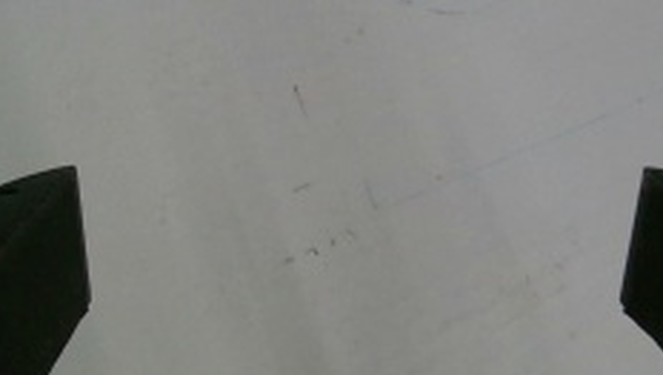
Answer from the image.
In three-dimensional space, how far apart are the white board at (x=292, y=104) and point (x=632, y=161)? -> roughly 16.3 centimetres
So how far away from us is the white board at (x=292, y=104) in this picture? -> roughly 27.6 centimetres
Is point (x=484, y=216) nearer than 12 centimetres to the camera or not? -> no
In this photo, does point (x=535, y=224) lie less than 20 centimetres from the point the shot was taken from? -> no
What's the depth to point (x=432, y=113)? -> roughly 28.7 centimetres
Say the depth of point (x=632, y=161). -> roughly 30.1 centimetres
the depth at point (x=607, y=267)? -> roughly 28.7 centimetres
